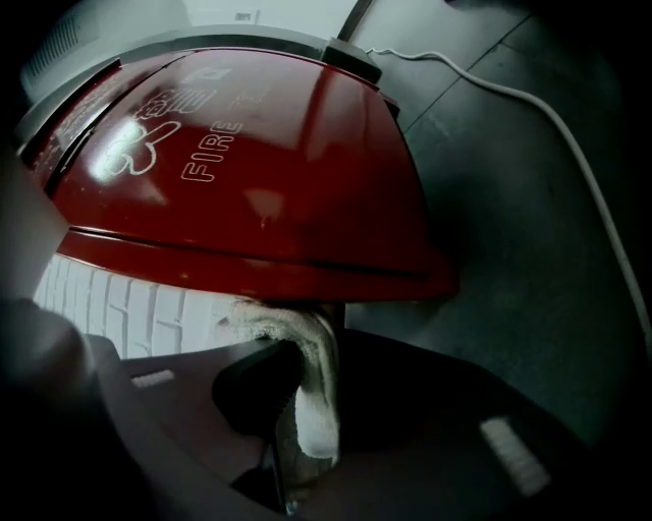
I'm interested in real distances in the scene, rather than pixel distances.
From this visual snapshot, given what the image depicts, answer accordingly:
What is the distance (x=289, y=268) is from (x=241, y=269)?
22mm

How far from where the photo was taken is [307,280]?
0.242 ft

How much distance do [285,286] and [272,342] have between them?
1.43 inches

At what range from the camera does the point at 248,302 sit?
0.08 metres

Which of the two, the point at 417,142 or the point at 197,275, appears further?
the point at 417,142

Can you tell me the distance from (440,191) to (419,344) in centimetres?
15.3

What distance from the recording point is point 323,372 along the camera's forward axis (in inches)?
3.06

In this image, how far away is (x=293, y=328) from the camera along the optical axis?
3.12 inches

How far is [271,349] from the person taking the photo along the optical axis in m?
0.07

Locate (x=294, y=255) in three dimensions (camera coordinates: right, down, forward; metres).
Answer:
(-0.014, 0.000, 0.073)

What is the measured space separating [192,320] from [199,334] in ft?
0.09

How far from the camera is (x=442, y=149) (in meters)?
0.12

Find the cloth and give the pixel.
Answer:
[312, 398]

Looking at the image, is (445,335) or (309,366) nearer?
(309,366)

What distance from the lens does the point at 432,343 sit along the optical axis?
0.11 metres

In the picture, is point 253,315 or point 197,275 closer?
point 197,275

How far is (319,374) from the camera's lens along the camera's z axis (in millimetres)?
78

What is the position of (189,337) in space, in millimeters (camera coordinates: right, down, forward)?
(-241, 146, 203)
